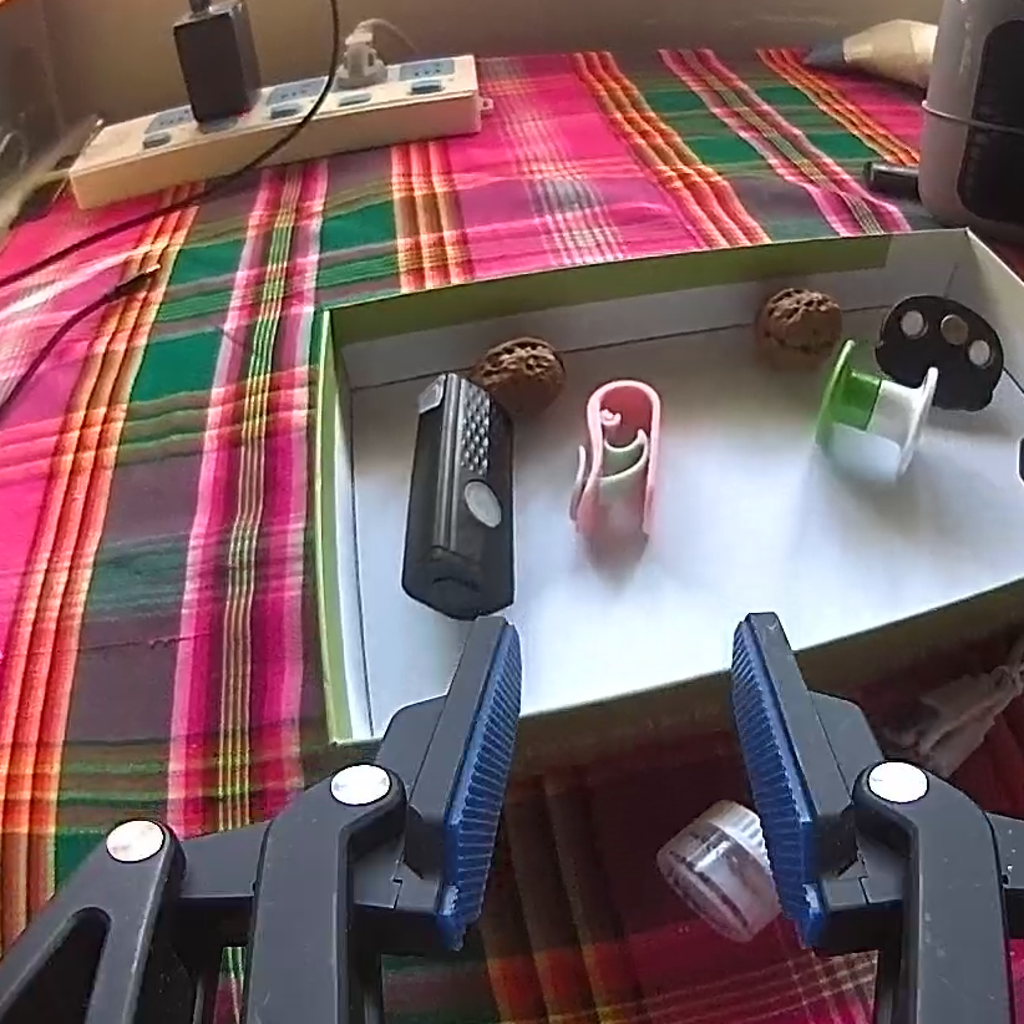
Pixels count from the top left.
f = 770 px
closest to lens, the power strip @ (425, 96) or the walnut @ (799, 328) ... The walnut
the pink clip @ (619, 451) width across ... 2 cm
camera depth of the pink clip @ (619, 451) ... 21 cm
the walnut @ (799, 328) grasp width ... 3 cm
